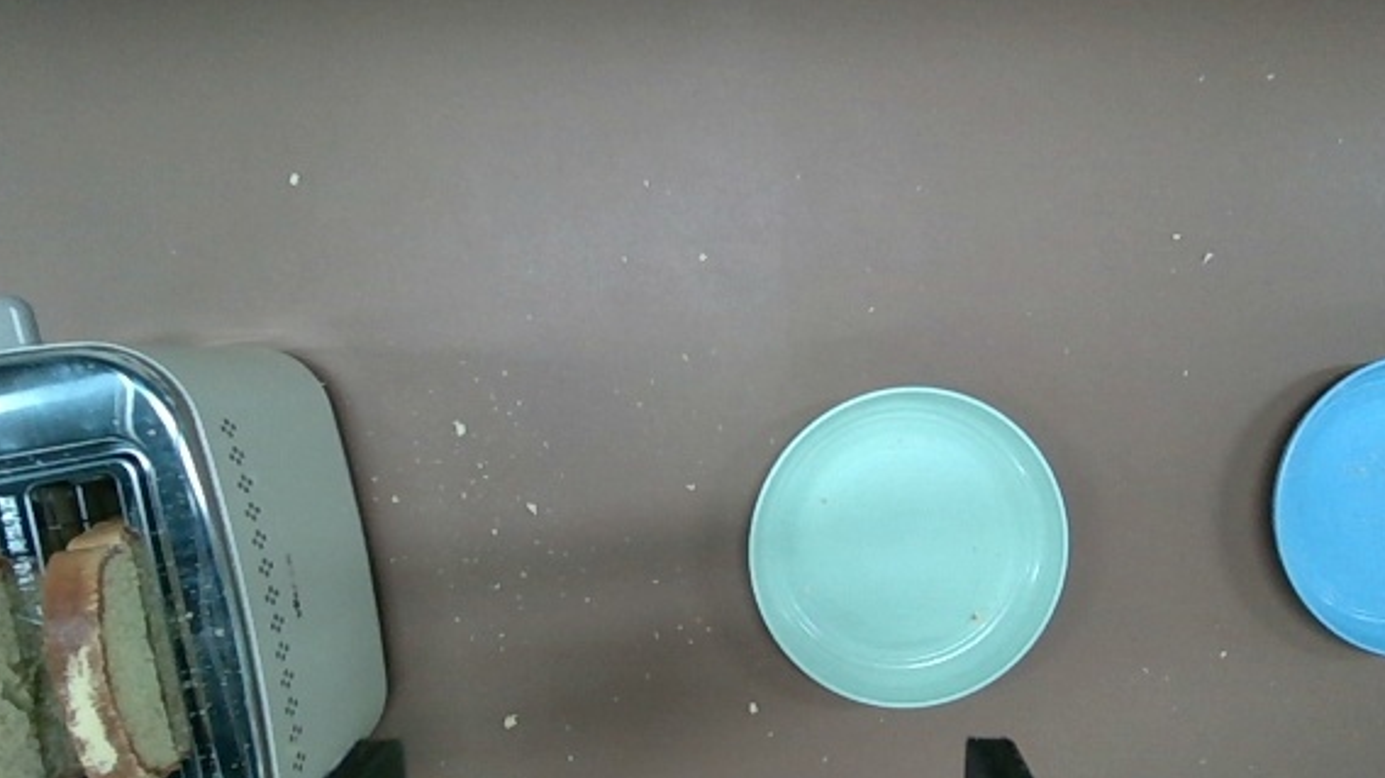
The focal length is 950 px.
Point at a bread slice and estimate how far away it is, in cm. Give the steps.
Location: (103, 610)
Endpoints: (49, 673), (170, 645)
Span in pixels = √((170 - 49)² + (673 - 645)²) = 124 px
True span ≈ 4.7 cm
Depth = focal length × true span / span in pixels = 950 × 4.7 / 124 = 36.0 cm
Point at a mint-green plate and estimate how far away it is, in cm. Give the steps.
Location: (905, 554)
Endpoints: (749, 547), (1066, 547)
Span in pixels = 1066 - 749 = 317 px
True span ≈ 19.8 cm
Depth = focal length × true span / span in pixels = 950 × 19.8 / 317 = 59.3 cm
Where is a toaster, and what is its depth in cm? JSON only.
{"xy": [201, 445], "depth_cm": 40.2}
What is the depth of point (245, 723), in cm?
40.2
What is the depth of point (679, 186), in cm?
57.9
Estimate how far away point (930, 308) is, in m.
0.594
